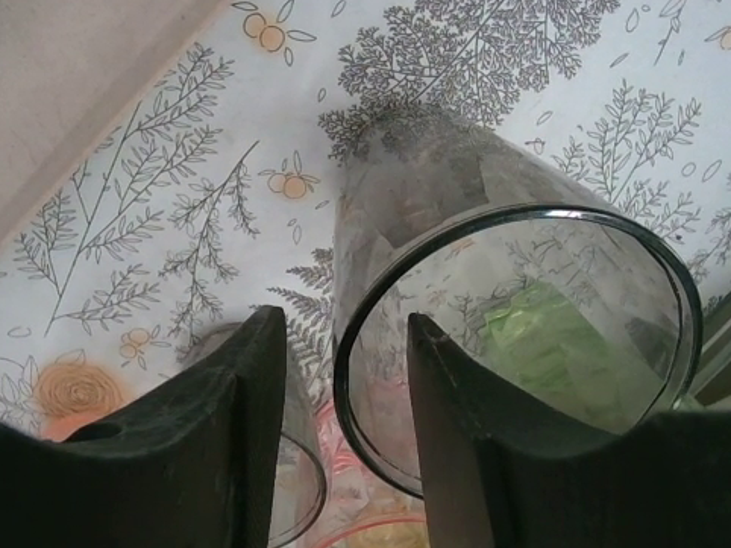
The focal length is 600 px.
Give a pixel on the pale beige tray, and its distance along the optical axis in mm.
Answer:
(12,64), 211 mm

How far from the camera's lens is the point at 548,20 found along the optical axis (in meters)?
0.23

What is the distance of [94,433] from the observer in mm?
72

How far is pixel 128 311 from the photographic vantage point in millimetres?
271

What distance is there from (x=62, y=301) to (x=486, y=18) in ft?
0.72

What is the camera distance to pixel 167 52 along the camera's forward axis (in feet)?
0.71

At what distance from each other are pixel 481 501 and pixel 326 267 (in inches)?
8.22

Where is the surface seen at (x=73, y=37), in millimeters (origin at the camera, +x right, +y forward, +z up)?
(-108, 209, 87)

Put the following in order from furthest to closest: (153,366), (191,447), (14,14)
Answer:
(153,366)
(14,14)
(191,447)

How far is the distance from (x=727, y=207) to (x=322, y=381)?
21.1cm

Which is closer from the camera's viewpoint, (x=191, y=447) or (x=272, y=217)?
(x=191, y=447)

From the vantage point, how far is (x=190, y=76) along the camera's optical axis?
0.23 metres

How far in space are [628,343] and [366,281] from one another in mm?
72

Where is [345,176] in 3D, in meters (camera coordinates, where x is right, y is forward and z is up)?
(-0.009, 0.252, 0.042)

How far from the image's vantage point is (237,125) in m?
0.24

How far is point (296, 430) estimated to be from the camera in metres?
0.22

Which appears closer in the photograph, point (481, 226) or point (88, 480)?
point (88, 480)

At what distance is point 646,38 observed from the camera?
23.9 centimetres

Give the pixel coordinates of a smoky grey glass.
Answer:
[467,184]
